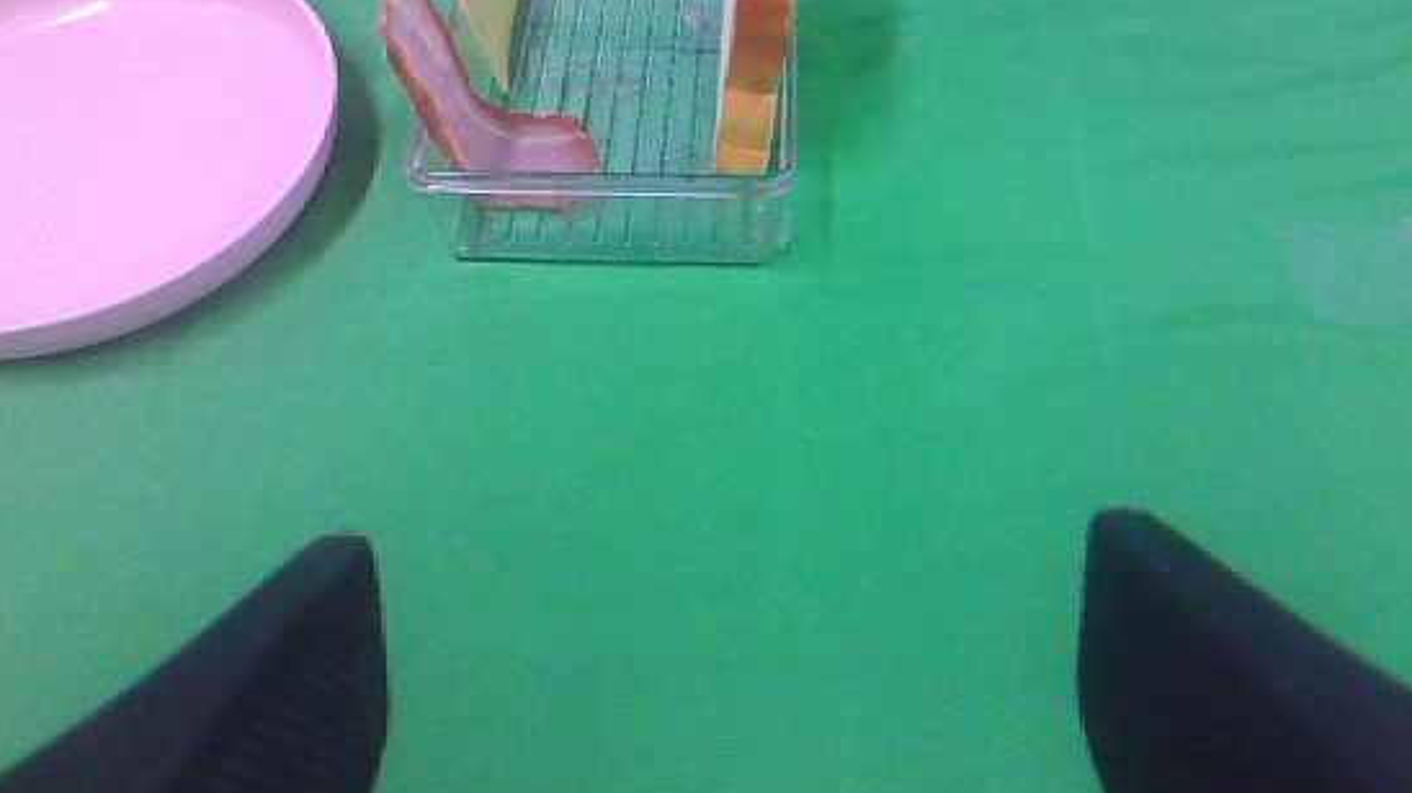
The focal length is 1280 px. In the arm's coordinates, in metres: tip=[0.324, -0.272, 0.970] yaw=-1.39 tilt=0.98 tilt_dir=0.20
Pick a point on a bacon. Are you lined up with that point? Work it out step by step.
Bacon: at (477, 132)
Where the gripper would land if lowered vertically: below the image
Error right in the image ≈ -0.088 m
Error up in the image ≈ 0.284 m
Image right, in the arm's axes = (cos(yaw), sin(yaw)) = (cos(-1.39), sin(-1.39)) = (0.180, -0.984)
Image up, in the arm's axes = (-sin(yaw), cos(yaw)) = (0.984, 0.180)
Move = error right * image right + error up * image up = -0.088 * (0.180, -0.984) + 0.284 * (0.984, 0.180) = (0.264, 0.138) m
Goal = tip + move = (0.324, -0.272) + (0.264, 0.138) = (0.588, -0.134) m
Length of the move = sqrt(0.264^2 + 0.138^2) = 0.298 m
Lined up (within 0.02 m)? 0.298 >= 0.02, so no
